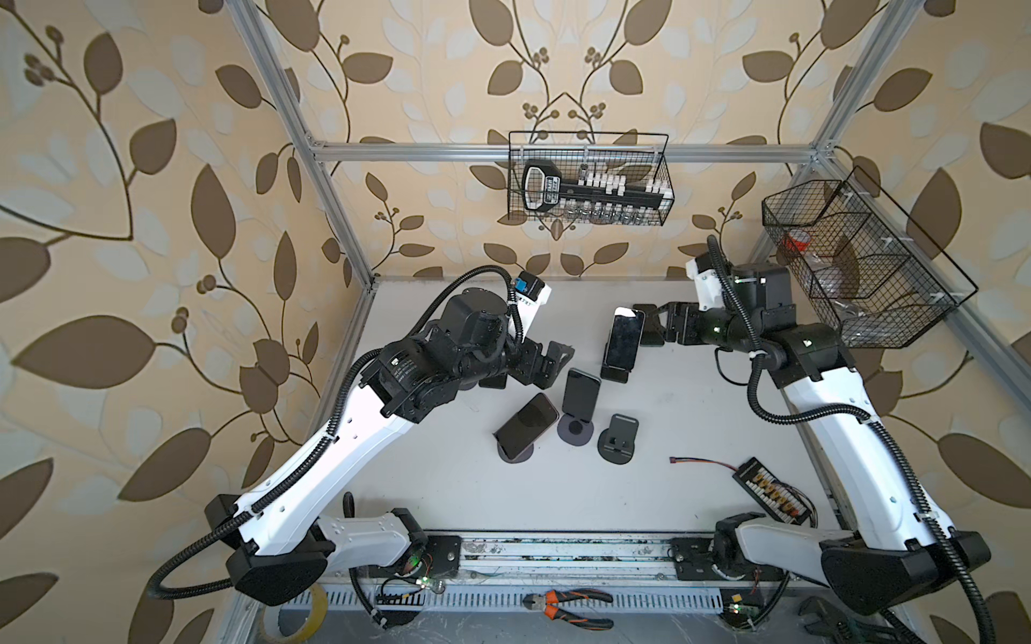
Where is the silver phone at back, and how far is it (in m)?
(622, 352), 0.954 m
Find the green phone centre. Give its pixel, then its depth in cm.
(583, 388), 79.7 cm
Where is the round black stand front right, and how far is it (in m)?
(610, 445), 0.845 m
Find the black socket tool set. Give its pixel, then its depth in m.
(544, 189), 0.863 m
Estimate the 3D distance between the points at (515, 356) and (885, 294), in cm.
70.4
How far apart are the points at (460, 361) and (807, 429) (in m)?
0.949
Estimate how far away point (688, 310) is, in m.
0.607
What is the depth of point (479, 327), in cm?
44.9
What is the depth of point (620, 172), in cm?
98.3
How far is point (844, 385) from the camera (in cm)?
44.4
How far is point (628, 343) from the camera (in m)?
0.946
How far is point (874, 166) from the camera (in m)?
0.796
